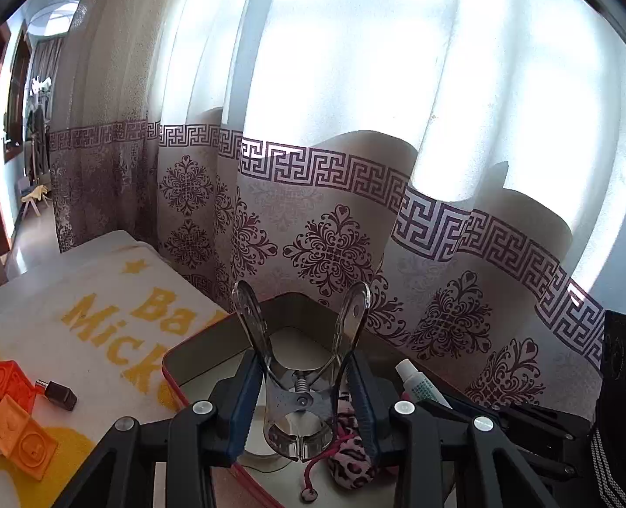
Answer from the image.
> Which of point (208, 195) and the patterned curtain near (331, 250) is at the front, depth-wise? Don't guess: give "None" if it isn't shown.
the patterned curtain near (331, 250)
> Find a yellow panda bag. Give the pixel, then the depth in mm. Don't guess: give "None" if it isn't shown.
None
> Given 190mm, is point (453, 348) nearer the camera than that?
no
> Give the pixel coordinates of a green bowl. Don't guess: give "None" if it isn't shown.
None
> Can you see the red-rimmed tin container?
yes
